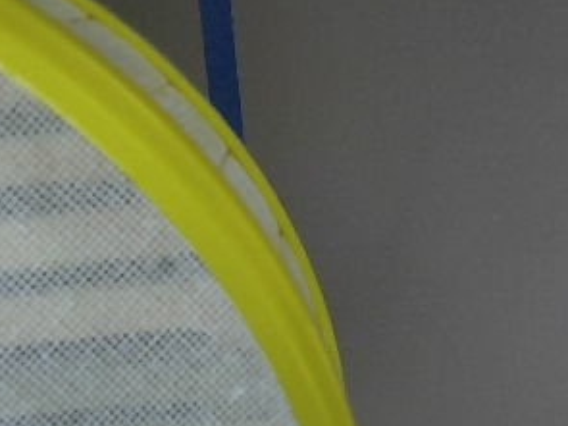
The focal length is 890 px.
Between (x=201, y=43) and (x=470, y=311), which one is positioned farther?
(x=470, y=311)

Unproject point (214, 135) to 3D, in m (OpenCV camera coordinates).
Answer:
(-0.010, -0.011, 0.130)

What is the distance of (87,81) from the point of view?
4.56 inches

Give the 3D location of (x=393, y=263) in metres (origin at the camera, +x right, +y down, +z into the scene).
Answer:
(0.037, 0.017, 0.299)

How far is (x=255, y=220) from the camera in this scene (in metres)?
0.127

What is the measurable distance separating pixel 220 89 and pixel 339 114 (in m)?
0.039

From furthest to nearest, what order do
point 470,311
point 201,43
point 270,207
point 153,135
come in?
point 470,311 → point 201,43 → point 270,207 → point 153,135

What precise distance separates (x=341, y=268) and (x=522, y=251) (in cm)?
6.2

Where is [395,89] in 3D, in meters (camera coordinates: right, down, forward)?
(0.036, -0.040, 0.289)

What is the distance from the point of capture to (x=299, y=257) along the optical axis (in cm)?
15.3

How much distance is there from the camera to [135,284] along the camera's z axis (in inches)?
6.12

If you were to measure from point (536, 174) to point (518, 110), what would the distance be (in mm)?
22

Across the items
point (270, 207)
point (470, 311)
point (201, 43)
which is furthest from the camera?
point (470, 311)

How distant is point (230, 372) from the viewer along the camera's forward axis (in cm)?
15.8

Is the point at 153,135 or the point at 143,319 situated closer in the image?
the point at 153,135

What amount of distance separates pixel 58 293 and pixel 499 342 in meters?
0.191

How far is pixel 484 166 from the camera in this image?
29.6 cm

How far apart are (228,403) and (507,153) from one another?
0.169m

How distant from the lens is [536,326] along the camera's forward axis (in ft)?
1.008

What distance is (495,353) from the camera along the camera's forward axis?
12.12 inches

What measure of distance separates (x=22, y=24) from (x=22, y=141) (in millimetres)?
38

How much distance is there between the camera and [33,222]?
0.154m

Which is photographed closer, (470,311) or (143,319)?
(143,319)
